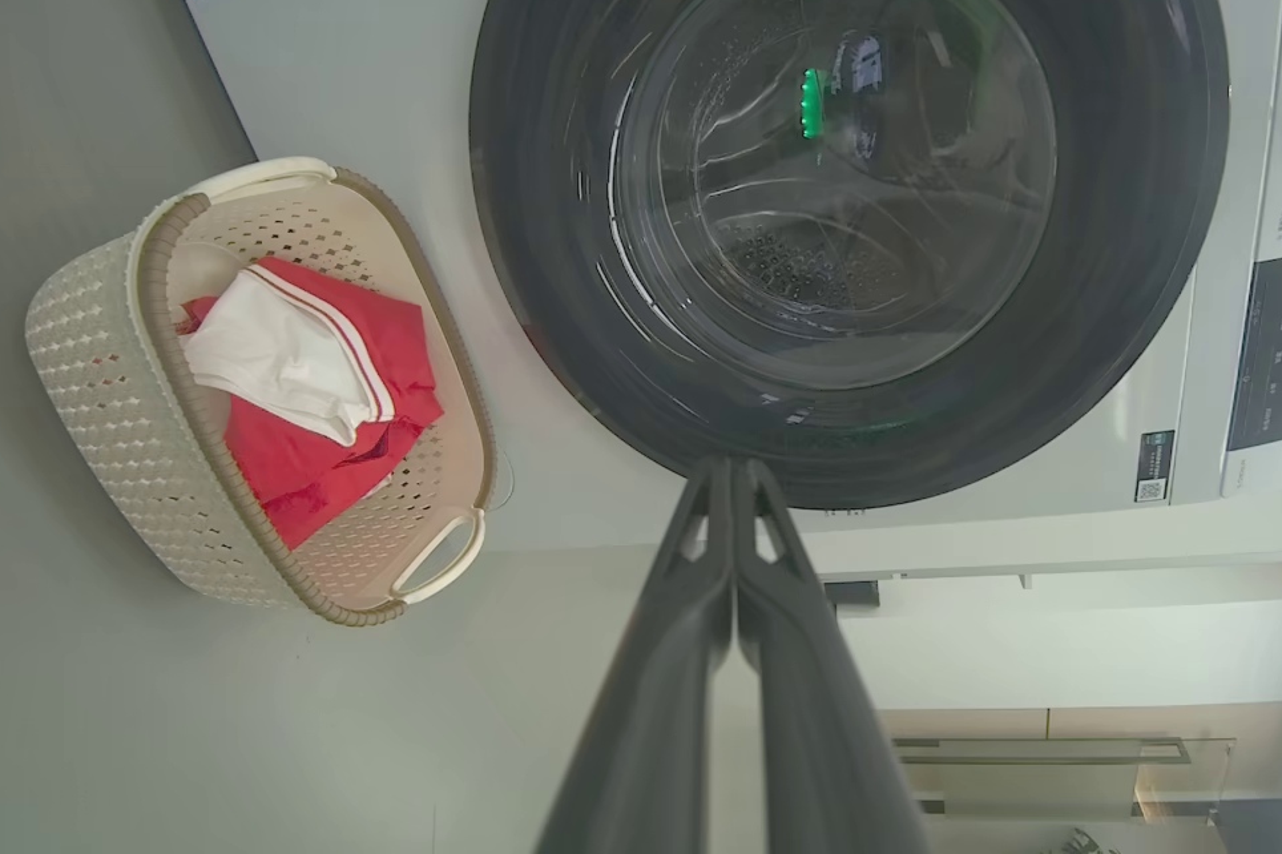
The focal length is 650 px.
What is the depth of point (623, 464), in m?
0.585
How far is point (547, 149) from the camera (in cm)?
43.7
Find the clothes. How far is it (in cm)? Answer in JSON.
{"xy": [334, 427], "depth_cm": 44.3}
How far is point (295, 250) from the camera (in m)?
0.444
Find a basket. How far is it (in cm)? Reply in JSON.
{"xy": [107, 387], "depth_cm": 33.5}
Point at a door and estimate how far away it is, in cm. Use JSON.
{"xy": [559, 230], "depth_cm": 45.7}
